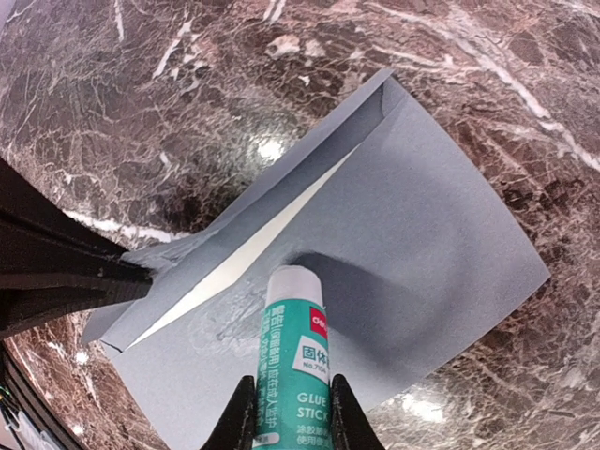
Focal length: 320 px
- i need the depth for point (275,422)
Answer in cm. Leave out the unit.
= 7.2
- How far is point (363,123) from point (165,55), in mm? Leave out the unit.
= 121
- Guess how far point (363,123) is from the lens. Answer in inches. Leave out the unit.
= 4.8
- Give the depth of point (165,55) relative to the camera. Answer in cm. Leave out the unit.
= 15.7
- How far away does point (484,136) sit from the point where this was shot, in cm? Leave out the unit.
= 10.8
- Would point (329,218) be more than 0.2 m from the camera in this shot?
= no
